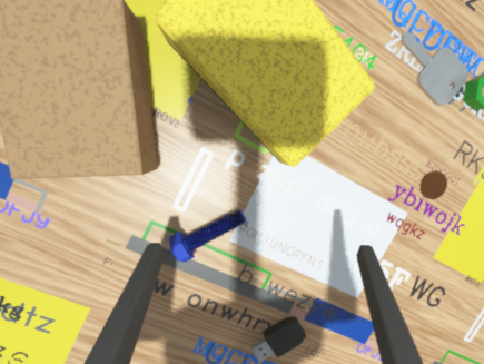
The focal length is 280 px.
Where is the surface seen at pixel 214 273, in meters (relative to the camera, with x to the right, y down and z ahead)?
(-0.017, 0.059, 0.177)

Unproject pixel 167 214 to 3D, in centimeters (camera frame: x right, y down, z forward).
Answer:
(-4.3, 2.0, 17.0)

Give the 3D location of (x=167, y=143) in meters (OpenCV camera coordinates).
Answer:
(-0.041, -0.021, 0.166)

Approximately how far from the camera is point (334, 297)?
7.24 inches

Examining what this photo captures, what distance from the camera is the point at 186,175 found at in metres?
0.168

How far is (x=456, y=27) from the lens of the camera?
0.166 meters

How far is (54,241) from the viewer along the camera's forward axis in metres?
0.169

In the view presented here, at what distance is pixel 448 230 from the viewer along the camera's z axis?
0.600ft

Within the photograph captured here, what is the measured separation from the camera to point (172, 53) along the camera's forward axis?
16.0 cm

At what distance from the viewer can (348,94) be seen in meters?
0.138

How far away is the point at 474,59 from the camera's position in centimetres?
16.9

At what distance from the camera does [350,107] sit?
139 millimetres
